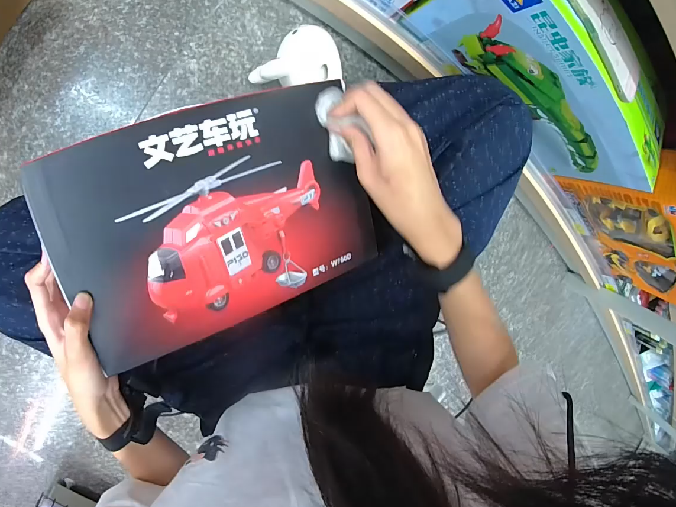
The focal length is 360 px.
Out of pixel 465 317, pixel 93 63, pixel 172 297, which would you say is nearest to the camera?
pixel 172 297

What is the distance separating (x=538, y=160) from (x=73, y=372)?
616mm

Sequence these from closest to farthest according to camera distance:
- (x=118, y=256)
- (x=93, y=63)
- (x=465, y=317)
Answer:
1. (x=118, y=256)
2. (x=465, y=317)
3. (x=93, y=63)

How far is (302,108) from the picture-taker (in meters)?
0.292

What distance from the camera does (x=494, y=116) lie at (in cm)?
33.1

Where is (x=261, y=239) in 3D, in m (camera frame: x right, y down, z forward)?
(-0.063, -0.012, 0.294)

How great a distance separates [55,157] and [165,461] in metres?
0.309

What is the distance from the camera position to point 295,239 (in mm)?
312

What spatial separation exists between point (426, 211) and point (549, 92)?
23.2 cm

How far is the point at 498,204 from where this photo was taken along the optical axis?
381mm

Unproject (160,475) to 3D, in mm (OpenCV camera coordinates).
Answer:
(-170, 234, 289)

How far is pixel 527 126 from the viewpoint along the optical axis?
0.341 metres

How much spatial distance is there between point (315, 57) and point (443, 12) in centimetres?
16.6

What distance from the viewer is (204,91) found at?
1.489 ft

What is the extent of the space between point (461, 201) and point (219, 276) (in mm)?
257

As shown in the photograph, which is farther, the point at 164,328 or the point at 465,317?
the point at 465,317

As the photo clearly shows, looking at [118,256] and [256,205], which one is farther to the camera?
[256,205]

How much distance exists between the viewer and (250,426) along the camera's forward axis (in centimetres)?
29.3

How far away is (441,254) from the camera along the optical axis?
0.286 metres

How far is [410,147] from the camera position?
262 mm

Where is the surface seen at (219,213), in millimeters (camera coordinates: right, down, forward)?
(-90, -31, 268)

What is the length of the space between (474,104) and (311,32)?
0.704 feet

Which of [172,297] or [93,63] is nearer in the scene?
[172,297]
